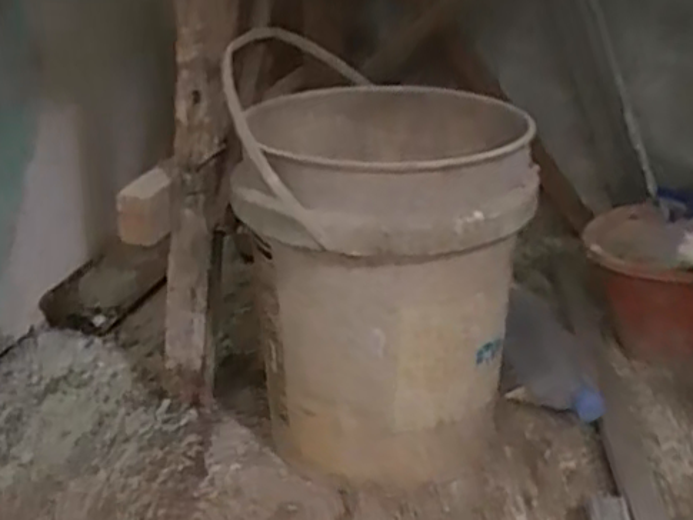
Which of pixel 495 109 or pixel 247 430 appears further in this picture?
pixel 247 430

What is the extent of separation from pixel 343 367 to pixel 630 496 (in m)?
0.31

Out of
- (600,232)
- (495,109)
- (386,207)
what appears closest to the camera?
(386,207)

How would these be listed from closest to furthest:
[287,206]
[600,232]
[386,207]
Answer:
[386,207]
[287,206]
[600,232]

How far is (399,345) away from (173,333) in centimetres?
30.5

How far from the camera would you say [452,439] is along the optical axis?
2.734ft

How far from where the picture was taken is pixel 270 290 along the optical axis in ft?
2.61

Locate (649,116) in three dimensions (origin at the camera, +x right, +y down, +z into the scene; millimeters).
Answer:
(447, -212, 1182)

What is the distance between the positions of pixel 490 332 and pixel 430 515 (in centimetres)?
19.5

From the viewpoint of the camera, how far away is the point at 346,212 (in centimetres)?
67.8

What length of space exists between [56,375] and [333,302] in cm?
52.7

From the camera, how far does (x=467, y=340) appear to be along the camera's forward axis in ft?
2.52

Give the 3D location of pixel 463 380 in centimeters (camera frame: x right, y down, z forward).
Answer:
(11.5, 11.8, 78.8)

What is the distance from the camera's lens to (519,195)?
0.73 m

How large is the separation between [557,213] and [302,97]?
67.1cm

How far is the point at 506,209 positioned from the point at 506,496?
0.31 metres

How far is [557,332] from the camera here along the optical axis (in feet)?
3.46

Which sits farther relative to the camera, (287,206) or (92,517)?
(92,517)

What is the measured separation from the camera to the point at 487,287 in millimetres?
744

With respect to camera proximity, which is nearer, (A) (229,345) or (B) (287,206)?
(B) (287,206)

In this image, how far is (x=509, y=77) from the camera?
1.33 meters

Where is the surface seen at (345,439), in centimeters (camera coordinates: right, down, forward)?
(-0.1, 18.5, 83.4)

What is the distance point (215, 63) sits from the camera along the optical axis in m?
0.83
